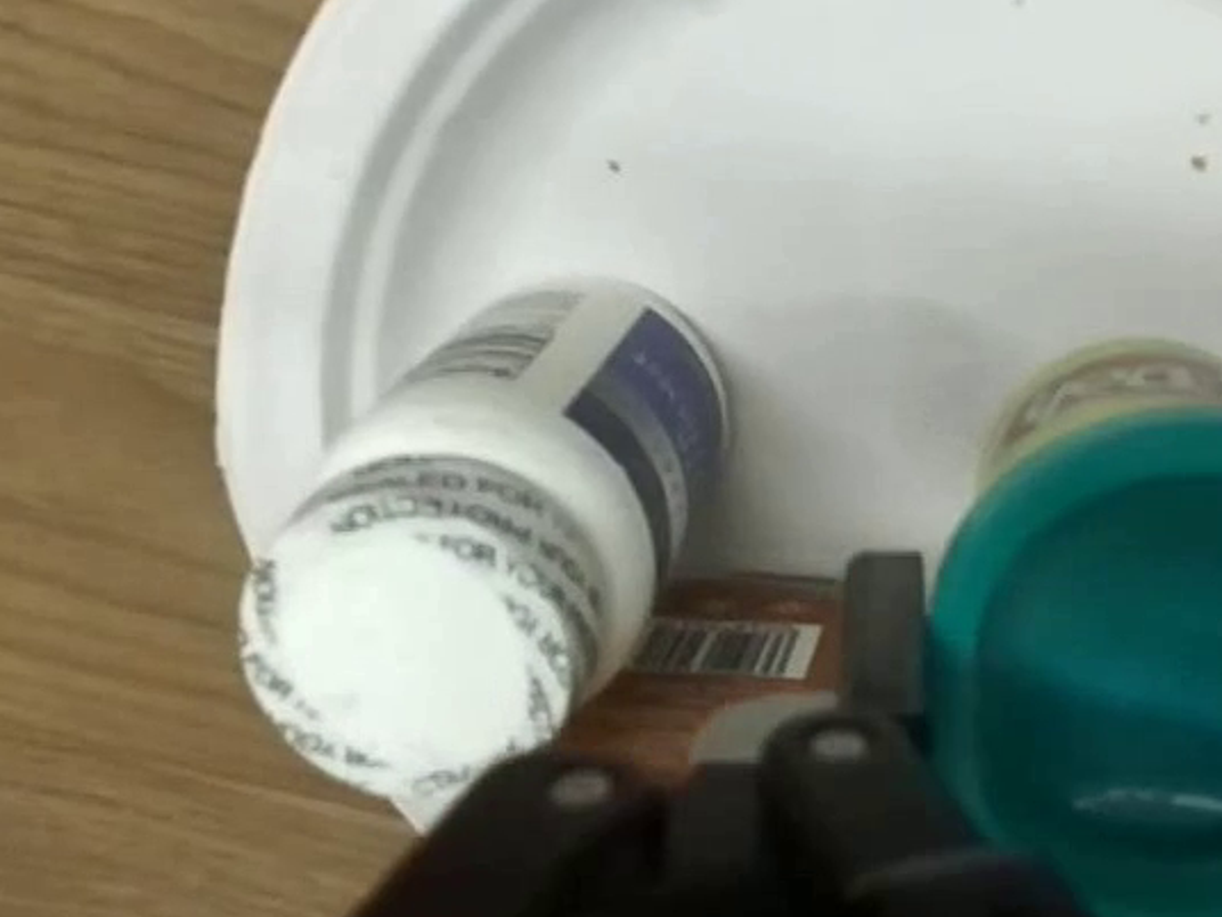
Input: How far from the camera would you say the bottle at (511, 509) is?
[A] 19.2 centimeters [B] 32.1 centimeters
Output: [A] 19.2 centimeters
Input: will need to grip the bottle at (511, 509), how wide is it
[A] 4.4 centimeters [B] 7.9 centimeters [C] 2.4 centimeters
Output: [A] 4.4 centimeters
